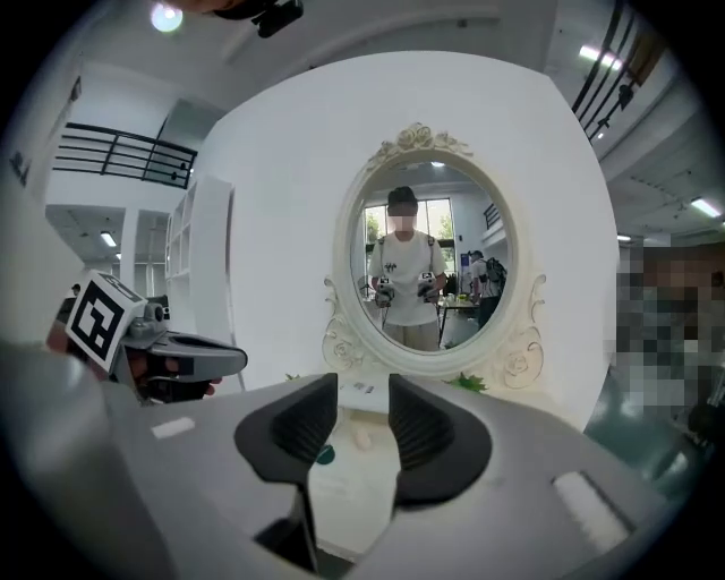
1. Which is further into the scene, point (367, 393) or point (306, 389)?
Point (367, 393)
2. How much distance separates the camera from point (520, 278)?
About 321 mm
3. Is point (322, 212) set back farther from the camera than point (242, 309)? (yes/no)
No
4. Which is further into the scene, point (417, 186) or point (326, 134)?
Point (326, 134)
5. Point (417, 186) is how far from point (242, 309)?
About 1124 mm
